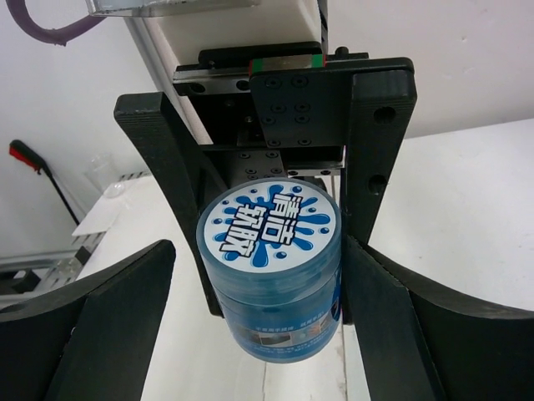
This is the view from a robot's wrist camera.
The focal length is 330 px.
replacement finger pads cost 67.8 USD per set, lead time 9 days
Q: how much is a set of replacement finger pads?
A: A set of replacement finger pads costs 67.8 USD.
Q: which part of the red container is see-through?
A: The container is blue rather than red, and its body looks translucent.
Q: How much does the tub at x=271, y=267 measure along its longest side? A rough figure will do. Reply in plain English.
A: The overall length of the tub at x=271, y=267 works out to 9 cm.
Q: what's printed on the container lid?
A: It has a blue splash pattern on white with bold Chinese characters over it.
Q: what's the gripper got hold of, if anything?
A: a blue tub with a printed lid
Q: is the tub at x=271, y=267 thinner than 4.3 cm across
(Y/N)
A: N.
